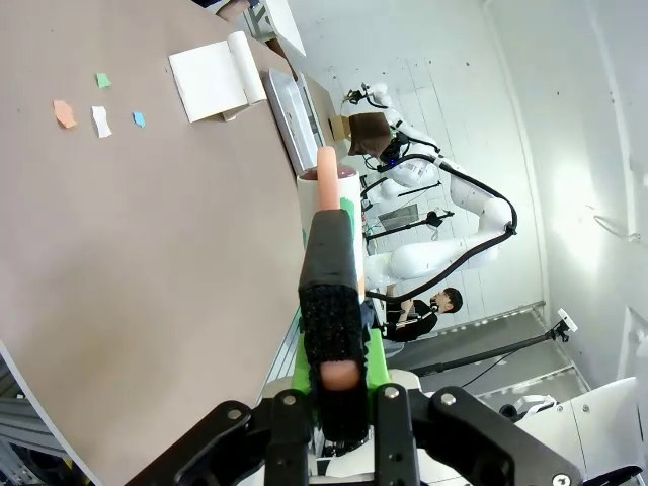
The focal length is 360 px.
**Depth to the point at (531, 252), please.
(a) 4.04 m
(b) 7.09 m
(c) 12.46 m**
(a)

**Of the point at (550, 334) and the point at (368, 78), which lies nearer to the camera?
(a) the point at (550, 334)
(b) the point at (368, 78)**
(a)

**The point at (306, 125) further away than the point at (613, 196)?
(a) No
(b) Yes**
(a)

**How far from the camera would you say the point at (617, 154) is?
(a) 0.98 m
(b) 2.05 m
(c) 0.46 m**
(b)

